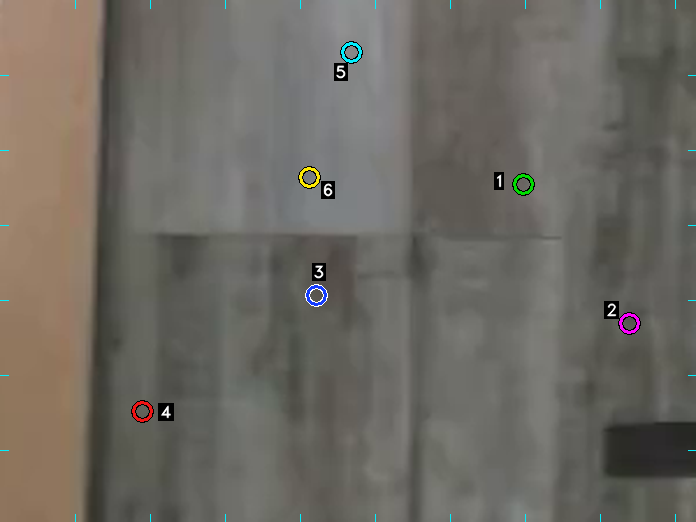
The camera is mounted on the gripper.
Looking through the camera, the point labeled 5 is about 46.2 cm away.
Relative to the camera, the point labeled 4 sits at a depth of 45.7 cm.
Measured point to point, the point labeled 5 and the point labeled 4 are 13.6 cm apart.
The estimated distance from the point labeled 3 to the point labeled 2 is 10.5 cm.
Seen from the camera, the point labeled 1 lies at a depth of 46.9 cm.
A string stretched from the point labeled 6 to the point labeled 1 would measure 7.0 cm.
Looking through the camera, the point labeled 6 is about 46.1 cm away.
